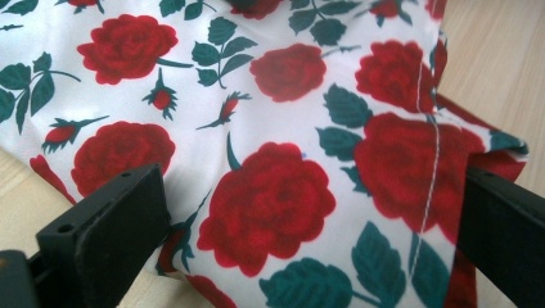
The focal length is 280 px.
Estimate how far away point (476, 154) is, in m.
0.085
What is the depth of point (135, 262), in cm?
7.2
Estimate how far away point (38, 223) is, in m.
0.110
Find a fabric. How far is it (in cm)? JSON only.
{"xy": [276, 160], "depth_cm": 8.6}
